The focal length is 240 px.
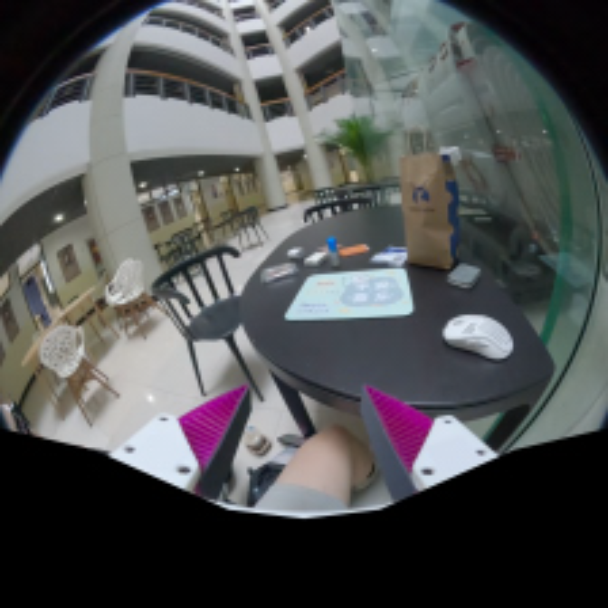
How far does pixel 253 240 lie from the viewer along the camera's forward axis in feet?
16.937

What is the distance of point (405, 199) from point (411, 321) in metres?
0.307

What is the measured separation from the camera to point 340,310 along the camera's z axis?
18.28 inches

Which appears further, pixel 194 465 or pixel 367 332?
pixel 367 332

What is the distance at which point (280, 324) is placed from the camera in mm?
476

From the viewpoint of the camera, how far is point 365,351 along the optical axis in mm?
349

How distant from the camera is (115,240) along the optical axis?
2456 millimetres

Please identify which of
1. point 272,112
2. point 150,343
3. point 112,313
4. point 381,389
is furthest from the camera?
point 272,112

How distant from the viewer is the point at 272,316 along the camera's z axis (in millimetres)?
512

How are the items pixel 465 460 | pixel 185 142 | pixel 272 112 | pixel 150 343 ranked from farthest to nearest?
pixel 272 112 → pixel 185 142 → pixel 150 343 → pixel 465 460

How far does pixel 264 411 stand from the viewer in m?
1.193

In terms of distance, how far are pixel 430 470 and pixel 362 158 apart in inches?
204.73

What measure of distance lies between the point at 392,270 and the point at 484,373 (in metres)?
0.377

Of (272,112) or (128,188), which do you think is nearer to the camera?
(128,188)

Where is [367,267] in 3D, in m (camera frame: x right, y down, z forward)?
(0.170, -0.096, 0.619)

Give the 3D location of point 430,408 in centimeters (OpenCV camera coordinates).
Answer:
(15.2, 12.7, 23.7)

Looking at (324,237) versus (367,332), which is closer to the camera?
(367,332)

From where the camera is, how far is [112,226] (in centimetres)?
238.4

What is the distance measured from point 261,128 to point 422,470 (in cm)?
851.8

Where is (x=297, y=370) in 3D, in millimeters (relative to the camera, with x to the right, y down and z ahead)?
(-11, 102, 349)

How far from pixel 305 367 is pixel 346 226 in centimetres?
91.2

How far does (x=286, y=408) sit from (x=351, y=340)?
3.168 ft

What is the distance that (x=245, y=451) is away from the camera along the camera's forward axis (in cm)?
97.8
